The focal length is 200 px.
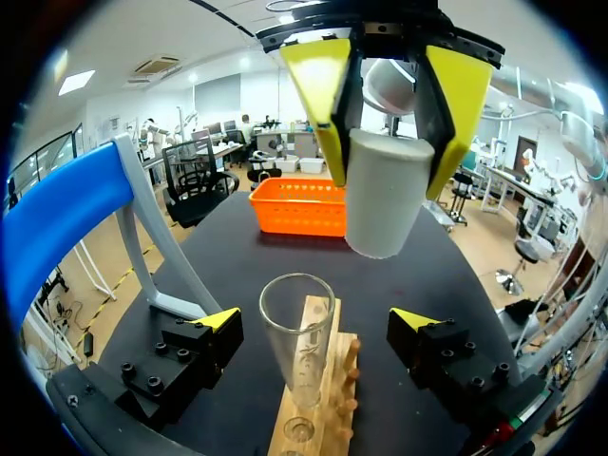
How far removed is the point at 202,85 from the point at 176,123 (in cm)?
138.4

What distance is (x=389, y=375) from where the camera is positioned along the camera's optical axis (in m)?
0.20

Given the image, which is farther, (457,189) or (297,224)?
(457,189)

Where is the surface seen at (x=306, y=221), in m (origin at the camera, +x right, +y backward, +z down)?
(-0.015, -0.429, -0.034)

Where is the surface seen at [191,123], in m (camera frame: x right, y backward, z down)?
(-2.083, -2.568, -1.962)

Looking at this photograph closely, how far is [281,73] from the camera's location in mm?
3747

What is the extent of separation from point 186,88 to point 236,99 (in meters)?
1.83

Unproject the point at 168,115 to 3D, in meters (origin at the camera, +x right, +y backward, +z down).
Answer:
(-3.790, -3.515, -3.207)

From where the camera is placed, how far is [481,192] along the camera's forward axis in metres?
3.11

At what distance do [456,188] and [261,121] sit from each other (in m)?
4.61

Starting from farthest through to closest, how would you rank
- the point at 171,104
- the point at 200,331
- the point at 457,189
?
the point at 171,104
the point at 457,189
the point at 200,331

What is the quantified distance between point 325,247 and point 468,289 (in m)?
0.32

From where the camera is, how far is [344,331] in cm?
25.7

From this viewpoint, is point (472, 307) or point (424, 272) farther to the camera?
point (424, 272)

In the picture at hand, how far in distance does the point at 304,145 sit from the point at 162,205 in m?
2.66

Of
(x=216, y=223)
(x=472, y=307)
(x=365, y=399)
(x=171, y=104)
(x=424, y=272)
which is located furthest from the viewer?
(x=171, y=104)

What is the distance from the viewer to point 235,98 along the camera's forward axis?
4147 millimetres

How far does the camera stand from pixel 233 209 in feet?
1.85

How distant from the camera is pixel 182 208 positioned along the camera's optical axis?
1.27 meters

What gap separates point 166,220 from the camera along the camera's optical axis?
2.08 metres

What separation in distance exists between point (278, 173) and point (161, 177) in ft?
12.67

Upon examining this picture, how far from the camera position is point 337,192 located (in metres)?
0.52
